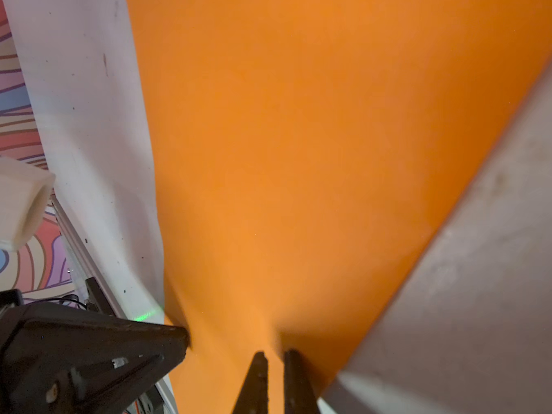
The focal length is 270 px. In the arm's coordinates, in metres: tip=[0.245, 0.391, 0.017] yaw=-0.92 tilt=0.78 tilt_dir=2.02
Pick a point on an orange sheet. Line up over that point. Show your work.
Orange sheet: at (335, 84)
Spot straight below the gripper: (291, 357)
Error right in the image ~ 0.017 m
Error up in the image ~ 0.084 m
Image right, in the arm's axes = (cos(yaw), sin(yaw)) = (cos(-0.92), sin(-0.92)) = (0.606, -0.796)
Image up, in the arm's axes = (-sin(yaw), cos(yaw)) = (0.796, 0.606)
Move = error right * image right + error up * image up = 0.017 * (0.606, -0.796) + 0.084 * (0.796, 0.606) = (0.077, 0.037) m
Target = tip + move = (0.245, 0.391) + (0.077, 0.037) = (0.322, 0.428) m
Distance to move = sqrt(0.077**2 + 0.037**2) = 0.085 m
Already lined up (within 0.02 m)? 0.085 >= 0.02, so no
